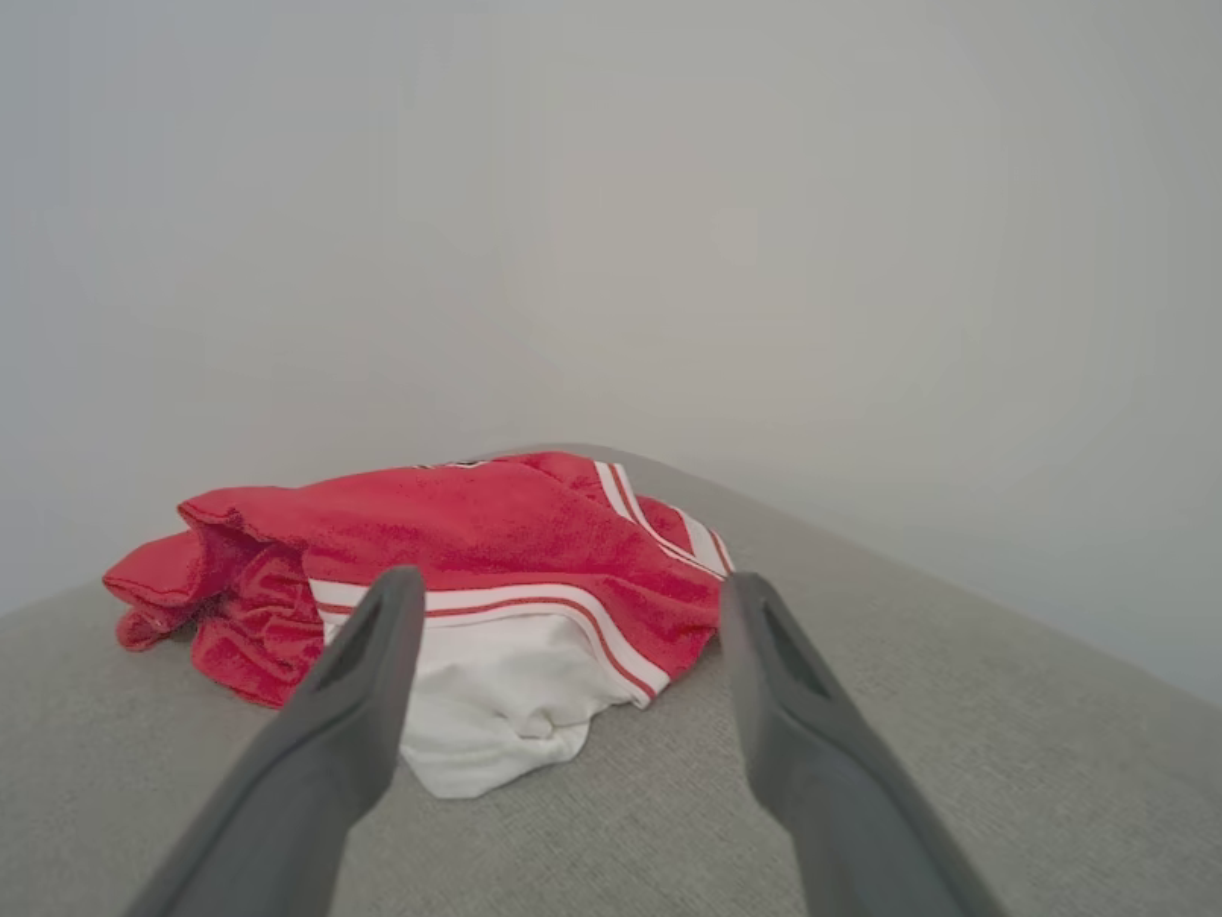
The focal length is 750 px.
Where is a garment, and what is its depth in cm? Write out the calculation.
Location: (573, 571)
Edges: (405, 467), (442, 796)
Size in pixels = √((442 - 405)² + (796 - 467)²) = 331 px
Physical size ≈ 14.2 cm
Distance from the camera = focal length × physical size / size in pixels = 750 × 14.2 / 331 = 32.2 cm
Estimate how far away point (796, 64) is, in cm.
50.3
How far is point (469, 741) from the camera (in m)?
0.265
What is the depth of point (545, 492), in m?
0.328
